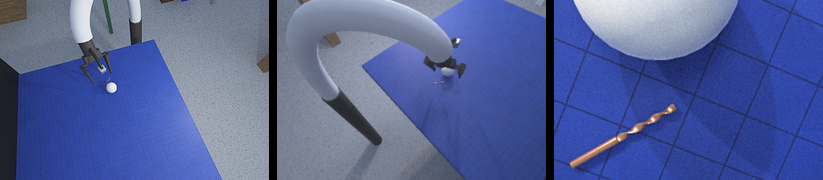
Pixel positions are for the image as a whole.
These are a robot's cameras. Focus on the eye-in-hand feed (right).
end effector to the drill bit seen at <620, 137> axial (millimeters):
57
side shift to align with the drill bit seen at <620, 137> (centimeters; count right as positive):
-3
